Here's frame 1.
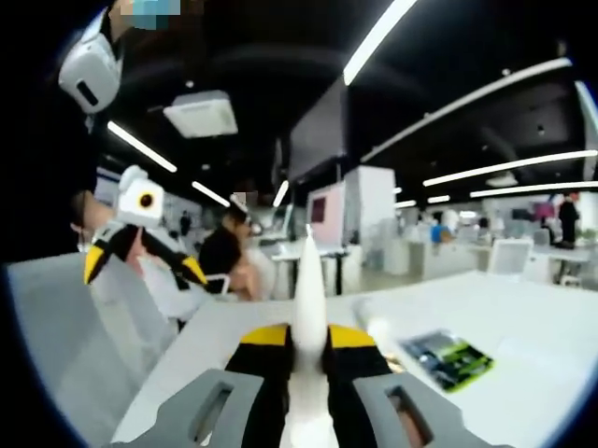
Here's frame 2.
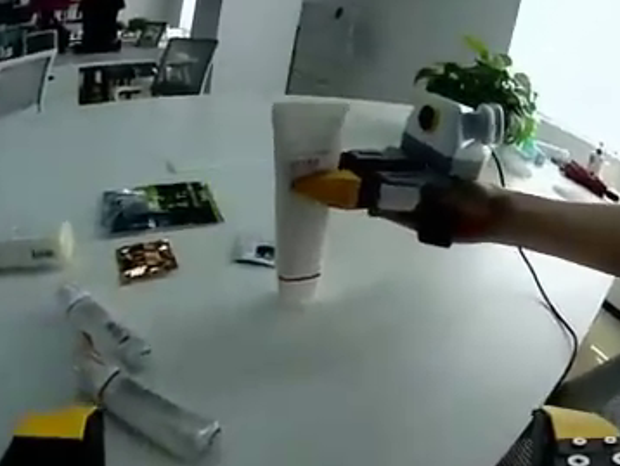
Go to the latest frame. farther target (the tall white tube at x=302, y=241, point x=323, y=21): point x=323, y=21
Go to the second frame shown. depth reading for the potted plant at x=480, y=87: 0.91 meters
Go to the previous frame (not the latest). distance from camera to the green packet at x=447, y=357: 0.21 meters
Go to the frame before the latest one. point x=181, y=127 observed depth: 2.12 meters
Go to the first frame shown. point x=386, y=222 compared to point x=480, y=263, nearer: point x=480, y=263
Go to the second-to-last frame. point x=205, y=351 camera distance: 0.26 meters
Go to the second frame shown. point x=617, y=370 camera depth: 0.23 meters
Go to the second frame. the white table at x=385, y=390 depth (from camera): 0.27 meters
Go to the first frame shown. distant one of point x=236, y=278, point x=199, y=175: point x=199, y=175
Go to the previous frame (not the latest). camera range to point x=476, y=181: 3.65 meters
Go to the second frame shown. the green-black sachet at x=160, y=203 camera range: 0.46 meters
